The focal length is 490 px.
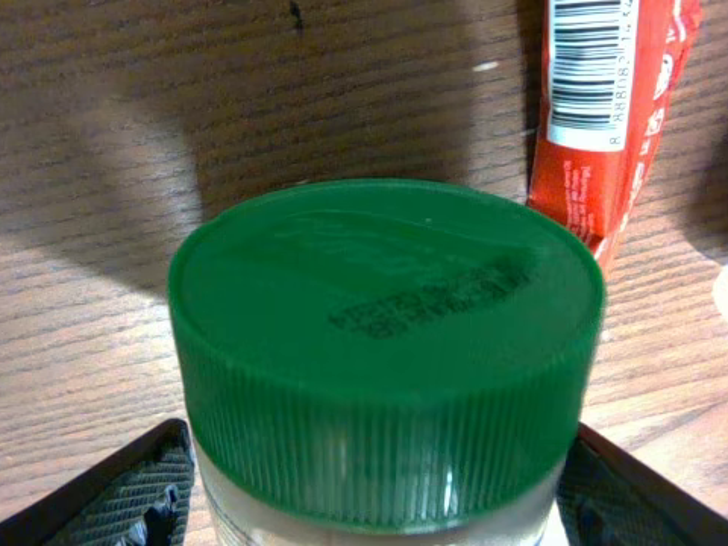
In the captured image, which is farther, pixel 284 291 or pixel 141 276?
pixel 141 276

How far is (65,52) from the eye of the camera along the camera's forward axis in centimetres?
8.7

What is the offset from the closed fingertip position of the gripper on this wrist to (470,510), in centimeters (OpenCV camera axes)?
(1.3, -0.2, -3.0)

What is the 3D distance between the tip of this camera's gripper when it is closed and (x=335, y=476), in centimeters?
3.5

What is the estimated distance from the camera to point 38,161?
0.095 m

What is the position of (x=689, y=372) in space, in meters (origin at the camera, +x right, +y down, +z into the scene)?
(0.106, 0.032, 0.157)

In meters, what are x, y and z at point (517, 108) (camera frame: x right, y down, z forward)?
(0.033, -0.035, 0.104)

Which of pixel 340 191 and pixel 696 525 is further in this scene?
pixel 340 191

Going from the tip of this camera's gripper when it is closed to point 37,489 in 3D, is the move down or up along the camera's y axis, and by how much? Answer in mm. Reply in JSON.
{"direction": "down", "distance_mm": 26}

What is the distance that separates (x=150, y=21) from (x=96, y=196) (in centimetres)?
3.6

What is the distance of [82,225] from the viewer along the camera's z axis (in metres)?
0.102

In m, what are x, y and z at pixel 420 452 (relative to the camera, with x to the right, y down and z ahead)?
(0.007, 0.022, 0.060)

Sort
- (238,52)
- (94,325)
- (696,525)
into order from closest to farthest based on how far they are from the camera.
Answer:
(696,525) → (238,52) → (94,325)

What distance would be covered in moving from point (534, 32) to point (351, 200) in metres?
0.050

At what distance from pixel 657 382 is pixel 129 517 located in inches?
6.06

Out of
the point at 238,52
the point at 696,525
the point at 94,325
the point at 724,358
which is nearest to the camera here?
the point at 696,525

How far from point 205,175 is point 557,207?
0.073 m

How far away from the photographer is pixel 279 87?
95mm

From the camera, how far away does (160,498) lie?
0.086 metres

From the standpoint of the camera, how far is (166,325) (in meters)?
0.117

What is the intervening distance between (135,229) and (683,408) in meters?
0.178

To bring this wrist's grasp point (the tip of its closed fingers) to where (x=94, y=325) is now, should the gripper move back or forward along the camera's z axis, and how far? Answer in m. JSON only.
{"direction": "forward", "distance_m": 0.019}

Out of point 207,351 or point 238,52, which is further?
point 238,52

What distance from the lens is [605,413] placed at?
0.525ft

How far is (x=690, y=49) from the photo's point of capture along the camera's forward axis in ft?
0.336

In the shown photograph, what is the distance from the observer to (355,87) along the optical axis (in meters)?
0.097
